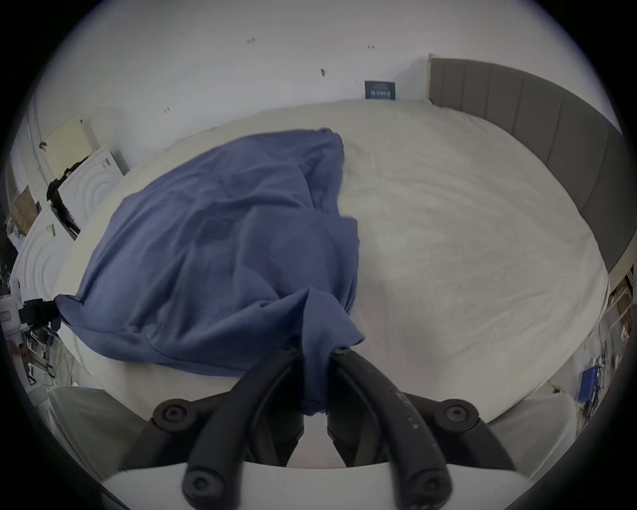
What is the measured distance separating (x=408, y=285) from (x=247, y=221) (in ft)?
0.547

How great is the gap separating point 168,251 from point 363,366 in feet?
0.778

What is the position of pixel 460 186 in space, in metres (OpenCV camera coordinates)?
(0.205, -0.100, 0.210)

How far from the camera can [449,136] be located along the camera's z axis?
0.314 m

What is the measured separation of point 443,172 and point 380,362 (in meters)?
0.278

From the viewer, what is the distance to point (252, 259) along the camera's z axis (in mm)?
160

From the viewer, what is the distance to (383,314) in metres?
0.133

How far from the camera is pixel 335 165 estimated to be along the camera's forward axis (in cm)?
24.1

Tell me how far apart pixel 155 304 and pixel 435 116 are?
2.696 feet

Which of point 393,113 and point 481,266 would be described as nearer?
point 481,266

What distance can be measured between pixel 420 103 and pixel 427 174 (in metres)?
0.854

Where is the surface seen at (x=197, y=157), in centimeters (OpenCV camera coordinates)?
(-28.3, -23.0, 34.2)

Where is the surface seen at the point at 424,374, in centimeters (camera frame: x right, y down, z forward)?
(7.4, 8.3, 10.2)

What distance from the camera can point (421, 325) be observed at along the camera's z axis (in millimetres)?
123

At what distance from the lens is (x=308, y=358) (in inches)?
3.38

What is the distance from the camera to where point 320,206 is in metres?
0.205

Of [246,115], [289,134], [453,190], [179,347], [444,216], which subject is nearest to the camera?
[179,347]

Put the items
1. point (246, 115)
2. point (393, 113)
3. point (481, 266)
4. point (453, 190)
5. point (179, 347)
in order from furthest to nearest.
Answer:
point (246, 115) > point (393, 113) > point (453, 190) > point (481, 266) > point (179, 347)

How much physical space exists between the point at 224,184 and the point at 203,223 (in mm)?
78

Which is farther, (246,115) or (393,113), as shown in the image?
(246,115)

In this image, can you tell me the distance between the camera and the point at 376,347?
4.70 inches

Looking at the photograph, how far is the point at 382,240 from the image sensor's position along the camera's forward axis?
0.175 meters
